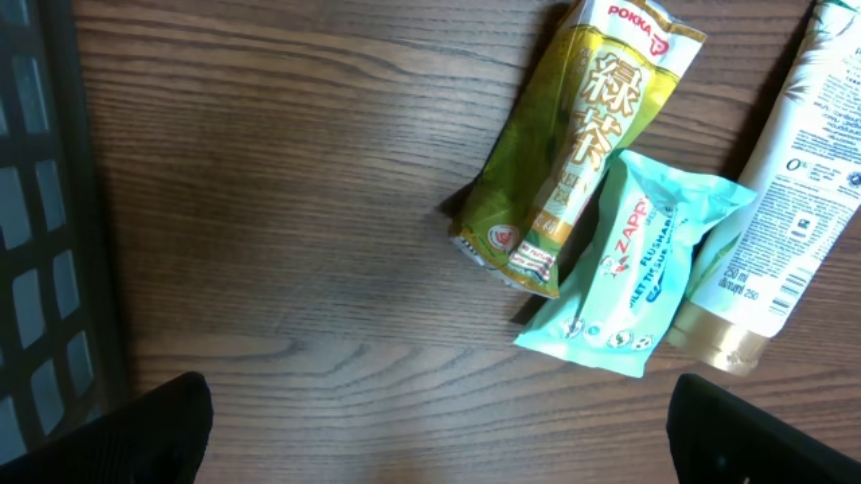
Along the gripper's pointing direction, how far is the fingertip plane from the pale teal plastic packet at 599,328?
117 millimetres.
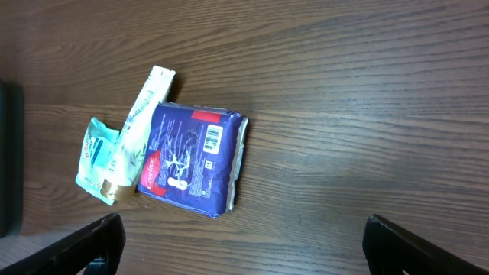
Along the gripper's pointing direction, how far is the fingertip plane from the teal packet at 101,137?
290 millimetres.
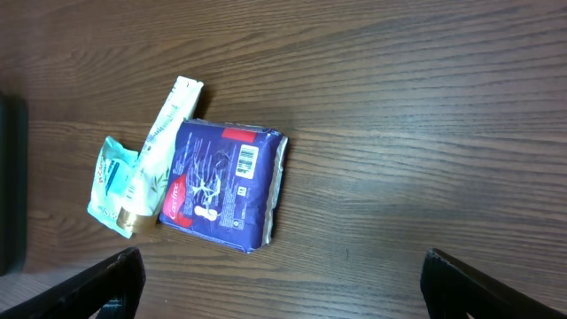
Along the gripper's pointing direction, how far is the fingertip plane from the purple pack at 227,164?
197 millimetres.
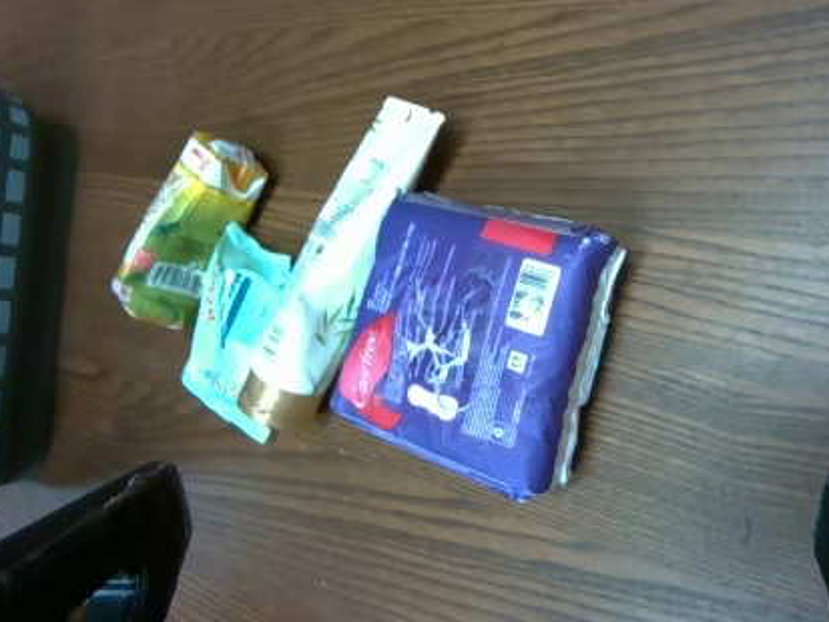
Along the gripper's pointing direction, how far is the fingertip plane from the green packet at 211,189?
338 millimetres.
